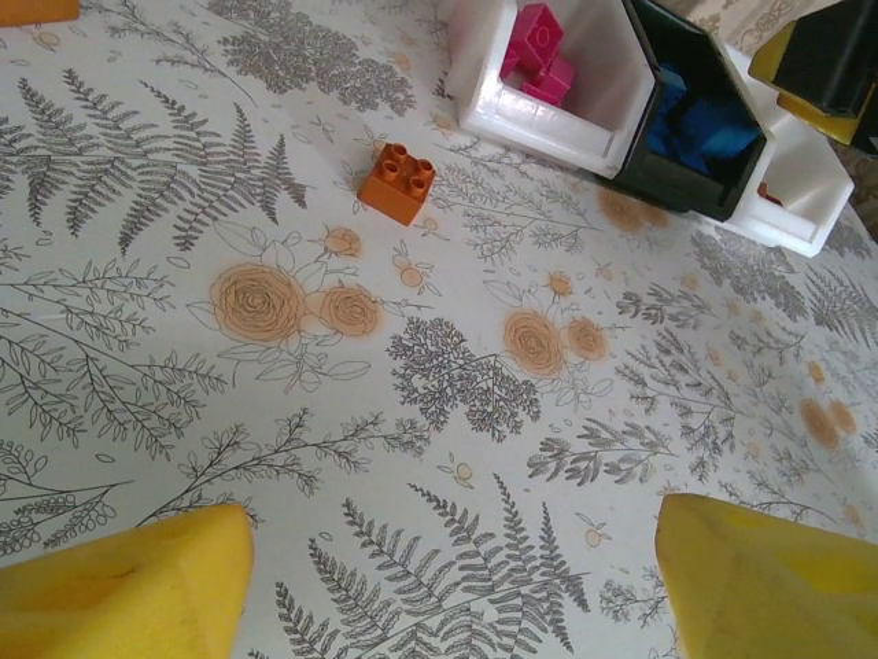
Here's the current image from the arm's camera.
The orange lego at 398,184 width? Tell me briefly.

I'd estimate 3.1 centimeters.

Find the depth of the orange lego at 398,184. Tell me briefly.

Looks like 28.0 centimeters.

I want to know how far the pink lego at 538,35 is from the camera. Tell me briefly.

The camera is 38.9 centimeters from the pink lego at 538,35.

